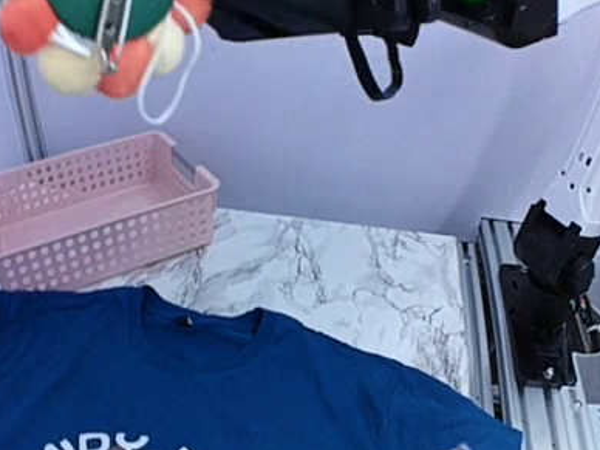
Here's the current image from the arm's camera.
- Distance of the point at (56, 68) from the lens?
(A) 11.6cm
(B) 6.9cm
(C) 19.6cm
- A
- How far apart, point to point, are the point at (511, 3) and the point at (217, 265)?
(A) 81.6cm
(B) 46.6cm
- B
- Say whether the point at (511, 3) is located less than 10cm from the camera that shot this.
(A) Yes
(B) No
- B
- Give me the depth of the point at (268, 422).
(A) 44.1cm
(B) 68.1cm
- A
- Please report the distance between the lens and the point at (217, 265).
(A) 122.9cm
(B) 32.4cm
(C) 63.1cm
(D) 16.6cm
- C
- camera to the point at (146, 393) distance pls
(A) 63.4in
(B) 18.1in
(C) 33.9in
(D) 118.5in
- B
